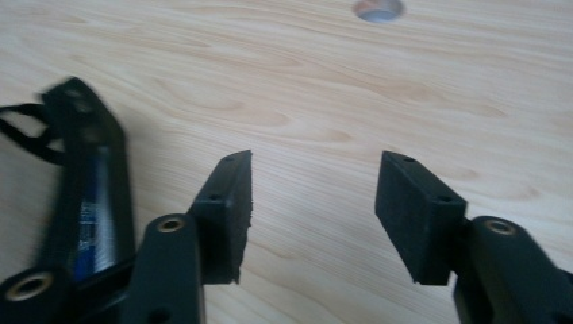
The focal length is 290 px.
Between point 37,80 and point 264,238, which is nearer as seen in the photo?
point 264,238

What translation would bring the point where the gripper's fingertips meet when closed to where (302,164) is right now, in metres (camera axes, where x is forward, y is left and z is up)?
(0.093, -0.002, 0.005)

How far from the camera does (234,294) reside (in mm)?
165

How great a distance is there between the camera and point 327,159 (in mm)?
205

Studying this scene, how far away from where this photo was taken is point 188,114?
24.5 cm

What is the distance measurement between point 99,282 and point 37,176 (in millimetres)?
225

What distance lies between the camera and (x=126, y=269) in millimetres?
67

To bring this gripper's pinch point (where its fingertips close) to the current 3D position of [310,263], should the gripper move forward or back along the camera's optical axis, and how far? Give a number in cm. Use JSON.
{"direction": "forward", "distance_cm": 5.7}

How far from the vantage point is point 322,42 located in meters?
0.274

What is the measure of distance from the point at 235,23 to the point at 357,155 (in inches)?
7.98

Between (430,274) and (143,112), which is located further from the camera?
(143,112)

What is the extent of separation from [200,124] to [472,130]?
0.661 ft

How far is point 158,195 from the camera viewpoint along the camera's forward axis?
0.676 ft

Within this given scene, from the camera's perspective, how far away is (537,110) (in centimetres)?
20.6

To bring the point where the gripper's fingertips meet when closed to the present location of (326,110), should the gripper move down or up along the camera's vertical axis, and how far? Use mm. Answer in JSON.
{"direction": "up", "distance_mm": 47}

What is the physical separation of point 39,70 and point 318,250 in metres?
0.342

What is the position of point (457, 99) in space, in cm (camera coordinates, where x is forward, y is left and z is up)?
(22.0, -12.9, 4.7)

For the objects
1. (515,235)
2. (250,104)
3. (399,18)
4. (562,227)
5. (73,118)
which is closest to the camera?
(515,235)

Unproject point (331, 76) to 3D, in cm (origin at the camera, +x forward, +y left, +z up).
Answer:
(24.8, -3.9, 7.2)

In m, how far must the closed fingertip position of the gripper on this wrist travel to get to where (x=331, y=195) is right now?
0.082

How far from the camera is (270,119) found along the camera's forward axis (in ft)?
0.756

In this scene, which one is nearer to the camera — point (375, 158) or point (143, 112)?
point (375, 158)

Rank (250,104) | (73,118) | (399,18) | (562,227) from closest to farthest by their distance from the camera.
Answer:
(562,227), (73,118), (250,104), (399,18)

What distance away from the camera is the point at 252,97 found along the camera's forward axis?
24.6 centimetres

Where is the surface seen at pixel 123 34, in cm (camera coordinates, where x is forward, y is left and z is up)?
(32.3, 18.0, 14.1)

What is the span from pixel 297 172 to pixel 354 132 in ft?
0.170

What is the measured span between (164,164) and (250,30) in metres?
0.166
